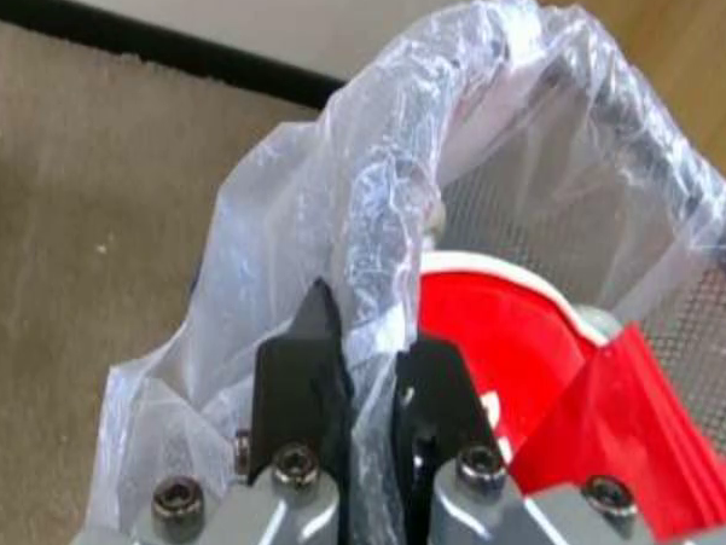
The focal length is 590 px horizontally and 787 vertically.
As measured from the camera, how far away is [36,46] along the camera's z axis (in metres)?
0.838

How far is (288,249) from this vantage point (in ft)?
0.480

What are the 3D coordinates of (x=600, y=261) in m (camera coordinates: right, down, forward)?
(0.086, -0.002, 0.228)

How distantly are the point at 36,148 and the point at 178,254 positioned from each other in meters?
0.212

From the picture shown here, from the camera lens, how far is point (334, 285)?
0.418ft

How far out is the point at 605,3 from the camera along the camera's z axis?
636 mm

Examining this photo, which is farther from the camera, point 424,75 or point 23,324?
point 23,324

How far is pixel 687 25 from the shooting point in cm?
55.3

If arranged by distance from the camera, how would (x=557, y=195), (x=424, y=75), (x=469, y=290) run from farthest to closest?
(x=557, y=195) → (x=469, y=290) → (x=424, y=75)

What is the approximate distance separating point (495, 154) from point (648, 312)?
0.274ft

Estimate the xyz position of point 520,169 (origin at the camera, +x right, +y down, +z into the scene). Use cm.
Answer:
(5.1, -2.5, 20.4)

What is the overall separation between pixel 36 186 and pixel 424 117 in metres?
0.681

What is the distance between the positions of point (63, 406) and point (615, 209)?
0.499m

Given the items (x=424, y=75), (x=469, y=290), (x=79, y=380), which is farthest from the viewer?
(x=79, y=380)

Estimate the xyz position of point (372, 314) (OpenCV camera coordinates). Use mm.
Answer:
(2, 6, 116)

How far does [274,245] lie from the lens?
150 millimetres

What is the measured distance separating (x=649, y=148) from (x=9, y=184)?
0.687 meters

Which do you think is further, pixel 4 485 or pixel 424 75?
pixel 4 485

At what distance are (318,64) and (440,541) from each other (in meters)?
0.970

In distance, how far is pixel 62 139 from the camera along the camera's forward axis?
29.32 inches

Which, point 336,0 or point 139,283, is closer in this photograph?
point 139,283

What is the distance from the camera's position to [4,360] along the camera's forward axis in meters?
0.532

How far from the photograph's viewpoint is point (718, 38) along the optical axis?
0.528 m
